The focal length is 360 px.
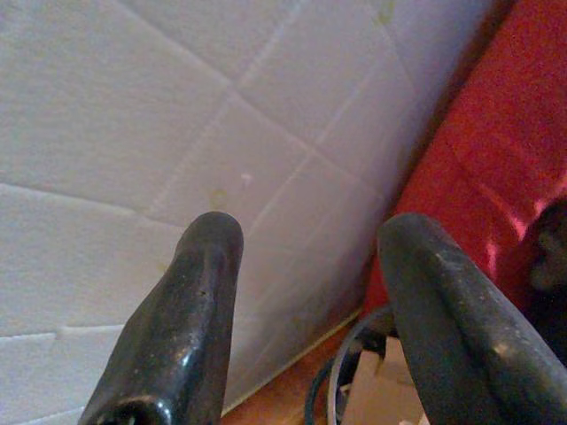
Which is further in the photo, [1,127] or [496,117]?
[496,117]

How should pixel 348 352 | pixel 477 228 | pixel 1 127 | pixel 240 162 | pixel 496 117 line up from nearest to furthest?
pixel 1 127 < pixel 240 162 < pixel 496 117 < pixel 477 228 < pixel 348 352

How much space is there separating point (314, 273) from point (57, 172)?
34.7 cm

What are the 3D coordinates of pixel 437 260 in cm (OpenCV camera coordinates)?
(3.1, 0.9, 7.2)

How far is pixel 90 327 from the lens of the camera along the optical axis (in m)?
0.28

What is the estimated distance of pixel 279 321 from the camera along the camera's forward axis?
51.7 centimetres

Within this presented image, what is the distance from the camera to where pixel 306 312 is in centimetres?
55.8

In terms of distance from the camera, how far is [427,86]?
35.4 cm

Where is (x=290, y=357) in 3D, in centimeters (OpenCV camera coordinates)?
(1.0, 26.4, 66.1)

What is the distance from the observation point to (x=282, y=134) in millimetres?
275

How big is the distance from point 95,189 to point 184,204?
0.06 m

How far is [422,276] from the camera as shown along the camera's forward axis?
7.4 centimetres

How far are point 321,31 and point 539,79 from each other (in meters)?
0.19

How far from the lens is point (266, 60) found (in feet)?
0.74

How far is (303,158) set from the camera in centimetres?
31.0

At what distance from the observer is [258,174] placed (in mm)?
288

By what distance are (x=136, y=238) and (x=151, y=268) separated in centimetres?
3.8

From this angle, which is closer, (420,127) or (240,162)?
(240,162)

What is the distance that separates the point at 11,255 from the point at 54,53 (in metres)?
0.12

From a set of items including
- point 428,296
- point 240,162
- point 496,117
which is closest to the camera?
point 428,296

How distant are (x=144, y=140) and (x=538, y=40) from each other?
0.31 m

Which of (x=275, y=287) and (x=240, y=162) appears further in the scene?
(x=275, y=287)

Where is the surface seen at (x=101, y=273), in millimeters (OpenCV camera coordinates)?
(-131, 42, 255)
